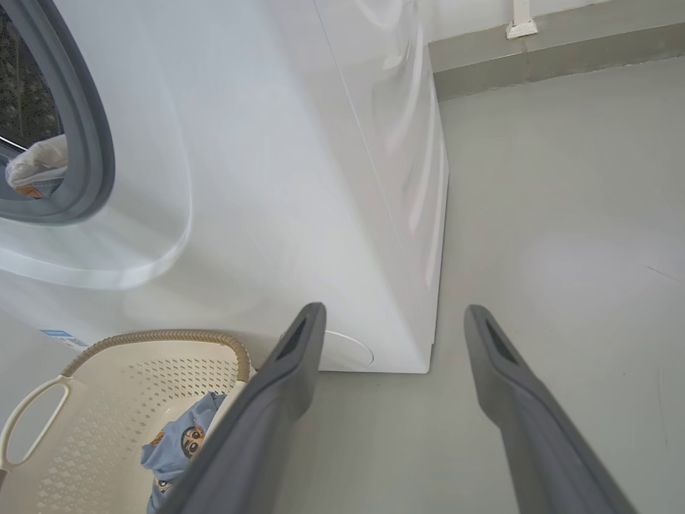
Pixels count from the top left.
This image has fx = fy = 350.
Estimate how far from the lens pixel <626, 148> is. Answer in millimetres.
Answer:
527 mm
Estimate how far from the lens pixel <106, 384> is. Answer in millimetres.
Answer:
483 mm
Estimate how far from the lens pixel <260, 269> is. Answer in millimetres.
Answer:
306 mm
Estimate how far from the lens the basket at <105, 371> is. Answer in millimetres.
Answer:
480 mm
